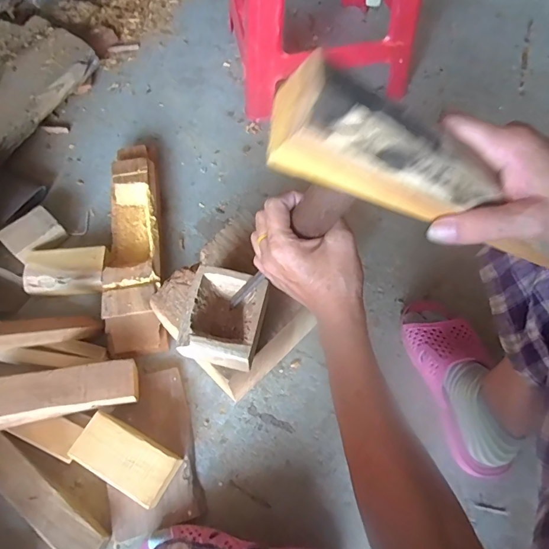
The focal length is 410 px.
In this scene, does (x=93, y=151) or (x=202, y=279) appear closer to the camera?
(x=202, y=279)

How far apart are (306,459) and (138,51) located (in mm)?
972

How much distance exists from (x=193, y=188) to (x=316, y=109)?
0.626 m

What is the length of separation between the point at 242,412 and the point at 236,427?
2.2cm

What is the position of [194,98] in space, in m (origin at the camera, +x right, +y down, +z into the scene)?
(-0.178, -0.391, 0.917)

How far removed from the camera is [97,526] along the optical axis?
0.521m

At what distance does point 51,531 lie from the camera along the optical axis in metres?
0.509

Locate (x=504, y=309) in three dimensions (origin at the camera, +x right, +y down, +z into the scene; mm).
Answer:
(265, 41, 476)

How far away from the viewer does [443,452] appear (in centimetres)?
57.8

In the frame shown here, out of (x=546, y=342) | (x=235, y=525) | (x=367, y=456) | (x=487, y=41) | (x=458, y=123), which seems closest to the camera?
(x=458, y=123)

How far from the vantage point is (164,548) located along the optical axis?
0.340 m

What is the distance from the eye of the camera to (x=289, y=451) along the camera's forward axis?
577 mm

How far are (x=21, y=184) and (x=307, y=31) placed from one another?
754 millimetres

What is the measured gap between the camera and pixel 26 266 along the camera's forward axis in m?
0.675

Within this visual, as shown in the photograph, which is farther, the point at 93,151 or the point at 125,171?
the point at 93,151

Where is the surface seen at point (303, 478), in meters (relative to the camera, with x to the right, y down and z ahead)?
(0.039, 0.277, 0.560)

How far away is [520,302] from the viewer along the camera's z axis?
1.518ft

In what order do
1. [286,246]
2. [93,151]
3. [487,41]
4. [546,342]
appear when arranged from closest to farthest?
[286,246] → [546,342] → [93,151] → [487,41]

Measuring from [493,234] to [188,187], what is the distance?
63.6 cm

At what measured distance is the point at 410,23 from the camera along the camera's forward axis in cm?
76.6

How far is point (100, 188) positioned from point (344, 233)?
0.621m

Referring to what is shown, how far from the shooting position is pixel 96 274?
0.662m

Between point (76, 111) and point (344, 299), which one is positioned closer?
point (344, 299)
